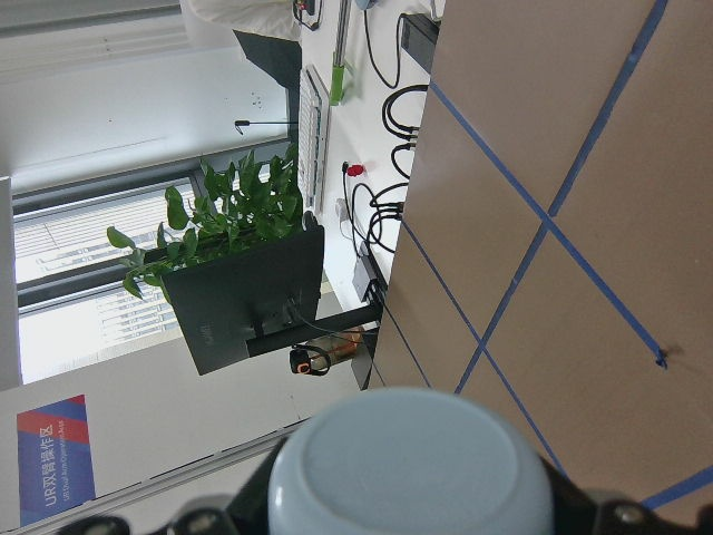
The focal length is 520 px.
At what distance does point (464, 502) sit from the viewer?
0.350 feet

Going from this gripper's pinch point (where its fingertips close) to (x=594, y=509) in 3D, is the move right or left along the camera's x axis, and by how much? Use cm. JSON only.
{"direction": "right", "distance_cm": 3.7}

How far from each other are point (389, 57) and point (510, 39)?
1.383ft

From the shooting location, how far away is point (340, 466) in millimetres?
116

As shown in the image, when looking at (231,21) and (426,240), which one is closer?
(426,240)

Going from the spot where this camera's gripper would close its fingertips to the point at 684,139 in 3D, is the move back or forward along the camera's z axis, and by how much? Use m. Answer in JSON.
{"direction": "forward", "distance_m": 0.182}

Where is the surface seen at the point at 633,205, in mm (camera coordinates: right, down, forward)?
(210, -47, 395)

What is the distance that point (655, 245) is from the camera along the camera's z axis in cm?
38.7

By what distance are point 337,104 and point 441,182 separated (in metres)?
0.511

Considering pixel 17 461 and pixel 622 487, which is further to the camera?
pixel 17 461

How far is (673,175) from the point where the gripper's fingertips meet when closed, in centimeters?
30.9

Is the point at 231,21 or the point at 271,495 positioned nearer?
the point at 271,495

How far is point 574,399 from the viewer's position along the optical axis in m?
0.532

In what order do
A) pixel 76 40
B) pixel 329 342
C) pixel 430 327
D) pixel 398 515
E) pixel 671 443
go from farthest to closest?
1. pixel 76 40
2. pixel 329 342
3. pixel 430 327
4. pixel 671 443
5. pixel 398 515

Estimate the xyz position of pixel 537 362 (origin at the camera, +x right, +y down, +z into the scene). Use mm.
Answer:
(198, 106, 576)

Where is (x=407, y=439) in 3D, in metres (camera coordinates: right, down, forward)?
(0.011, 0.041, 0.123)

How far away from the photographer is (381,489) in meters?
0.110

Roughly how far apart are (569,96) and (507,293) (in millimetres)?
240

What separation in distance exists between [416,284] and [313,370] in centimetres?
66.2

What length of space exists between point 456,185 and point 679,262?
0.296 meters

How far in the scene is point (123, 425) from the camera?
2.378 meters

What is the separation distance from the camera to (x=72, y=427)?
7.745 ft

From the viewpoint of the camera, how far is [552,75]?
1.426 ft

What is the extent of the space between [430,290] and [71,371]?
92.93 inches

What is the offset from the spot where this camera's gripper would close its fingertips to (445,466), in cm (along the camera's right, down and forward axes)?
(0.7, -1.3, -4.5)

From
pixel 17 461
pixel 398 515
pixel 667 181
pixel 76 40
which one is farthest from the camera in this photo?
pixel 76 40

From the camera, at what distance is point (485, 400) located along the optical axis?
71.7cm
